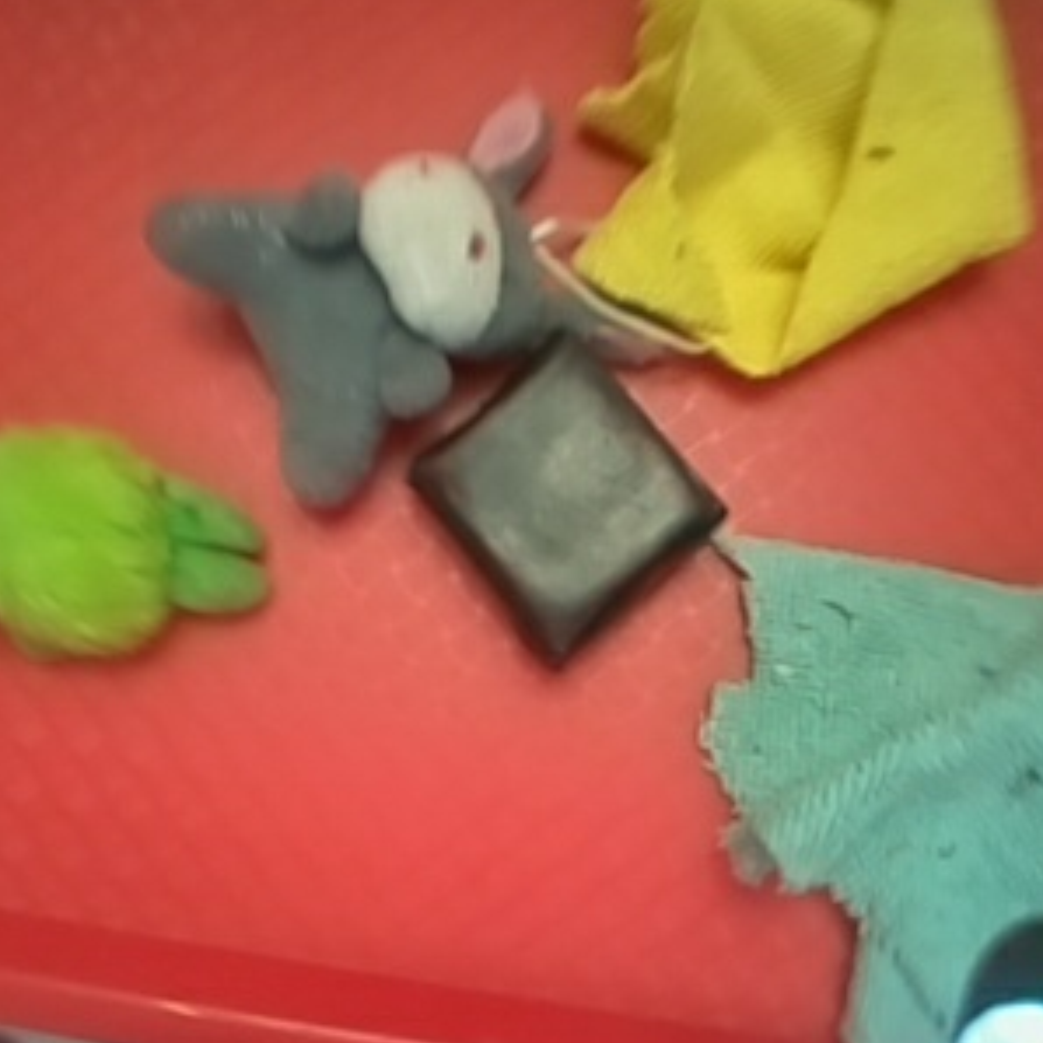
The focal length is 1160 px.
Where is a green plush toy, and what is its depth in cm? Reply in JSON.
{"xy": [47, 530], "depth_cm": 20.1}
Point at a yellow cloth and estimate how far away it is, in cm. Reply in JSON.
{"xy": [817, 120], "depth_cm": 21.9}
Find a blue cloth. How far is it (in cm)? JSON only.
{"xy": [925, 750], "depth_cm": 20.7}
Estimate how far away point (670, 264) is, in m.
0.206
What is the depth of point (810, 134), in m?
0.220
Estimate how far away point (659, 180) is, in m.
0.200
